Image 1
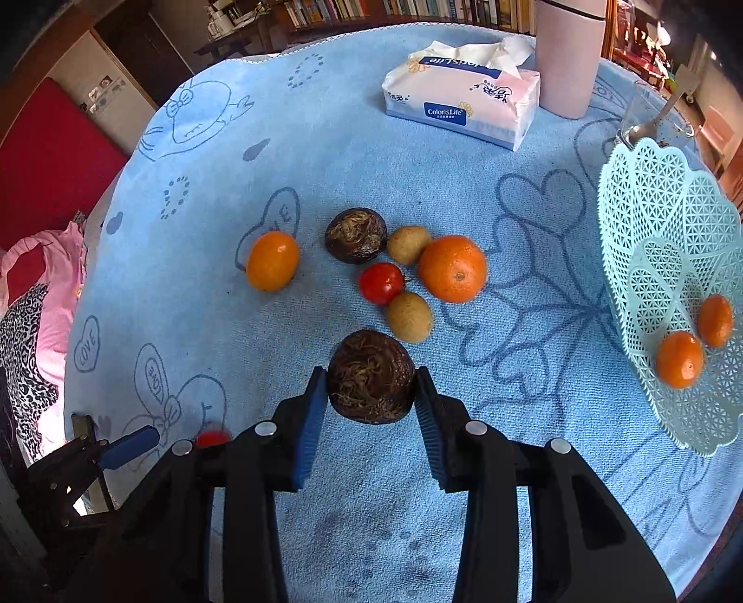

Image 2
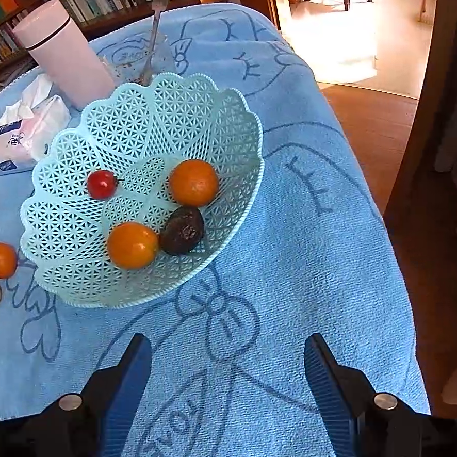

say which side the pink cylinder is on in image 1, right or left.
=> Right
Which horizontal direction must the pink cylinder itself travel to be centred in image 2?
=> Right
